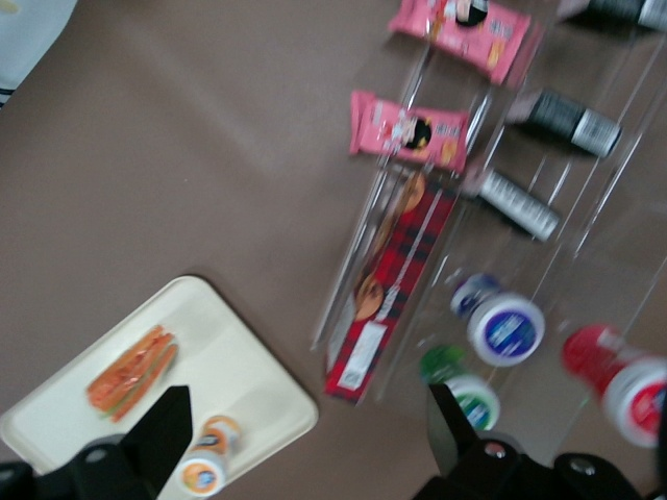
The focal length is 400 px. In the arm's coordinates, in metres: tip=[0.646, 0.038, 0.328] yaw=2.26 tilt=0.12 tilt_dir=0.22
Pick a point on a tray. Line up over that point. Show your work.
Tray: at (224, 344)
Where the gripper would land: (345, 231)
Error right in the image ≈ -0.158 m
Error up in the image ≈ -0.146 m
Image right, in the arm's axes = (cos(yaw), sin(yaw)) = (cos(2.26), sin(2.26)) = (-0.636, 0.772)
Image up, in the arm's axes = (-sin(yaw), cos(yaw)) = (-0.772, -0.636)
Move = error right × image right + error up × image up = -0.158 × (-0.636, 0.772) + (-0.146) × (-0.772, -0.636) = (0.213, -0.029) m
New position = tip + move = (0.646, 0.038) + (0.213, -0.029) = (0.859, 0.009) m
Length of the move = √(0.213² + (-0.029)²) = 0.215 m
Already lined up (within 0.02 m)? 0.215 ≥ 0.02, so no
